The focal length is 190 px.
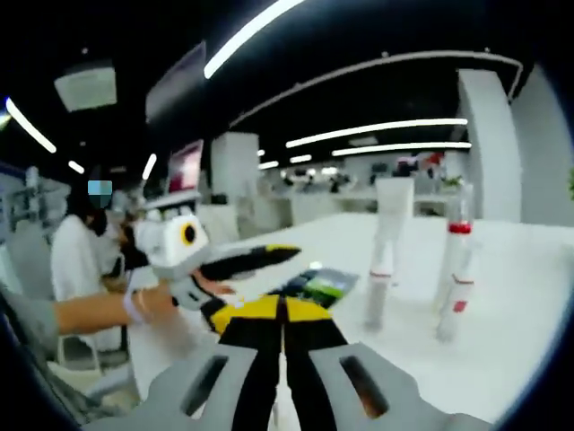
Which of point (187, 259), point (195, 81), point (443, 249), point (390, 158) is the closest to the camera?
point (187, 259)

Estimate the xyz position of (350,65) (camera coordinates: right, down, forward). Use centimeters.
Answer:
(95.3, -219.3, 201.4)

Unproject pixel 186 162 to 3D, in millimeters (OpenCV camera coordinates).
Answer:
(-470, -252, 806)

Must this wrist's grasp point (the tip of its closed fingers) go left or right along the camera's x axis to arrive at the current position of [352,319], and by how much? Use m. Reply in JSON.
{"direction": "right", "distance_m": 0.087}

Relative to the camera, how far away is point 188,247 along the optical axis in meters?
0.20

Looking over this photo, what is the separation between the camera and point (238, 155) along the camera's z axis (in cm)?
422.4

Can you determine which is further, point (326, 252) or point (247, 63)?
point (247, 63)

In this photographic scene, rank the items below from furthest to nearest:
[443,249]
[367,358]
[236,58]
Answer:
[236,58], [443,249], [367,358]

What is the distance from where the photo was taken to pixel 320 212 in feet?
9.81

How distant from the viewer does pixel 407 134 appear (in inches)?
146.69

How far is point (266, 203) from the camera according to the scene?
373.5 cm

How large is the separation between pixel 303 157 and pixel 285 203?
2097 millimetres

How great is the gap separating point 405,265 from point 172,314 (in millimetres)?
488

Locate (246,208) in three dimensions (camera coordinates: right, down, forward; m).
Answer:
(-0.797, -0.140, 3.875)

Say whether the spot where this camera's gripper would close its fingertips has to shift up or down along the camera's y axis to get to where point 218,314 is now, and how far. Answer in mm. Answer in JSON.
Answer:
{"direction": "down", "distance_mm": 32}

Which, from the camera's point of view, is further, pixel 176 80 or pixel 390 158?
pixel 390 158

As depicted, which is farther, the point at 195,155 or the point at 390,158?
the point at 390,158

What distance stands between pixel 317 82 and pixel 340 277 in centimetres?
309.5

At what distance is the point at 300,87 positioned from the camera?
2.67 metres

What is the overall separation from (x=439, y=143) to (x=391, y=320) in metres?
5.24

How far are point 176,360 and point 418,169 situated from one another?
5.17m

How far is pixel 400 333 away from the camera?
17.9 centimetres

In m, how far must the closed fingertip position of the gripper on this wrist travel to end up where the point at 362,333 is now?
0.15

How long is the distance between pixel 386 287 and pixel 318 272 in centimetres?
21.9

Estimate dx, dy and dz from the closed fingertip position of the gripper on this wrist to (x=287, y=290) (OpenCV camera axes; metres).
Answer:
(-0.007, 0.082, 0.204)

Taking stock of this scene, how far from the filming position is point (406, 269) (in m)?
0.34

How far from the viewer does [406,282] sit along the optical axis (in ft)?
0.97
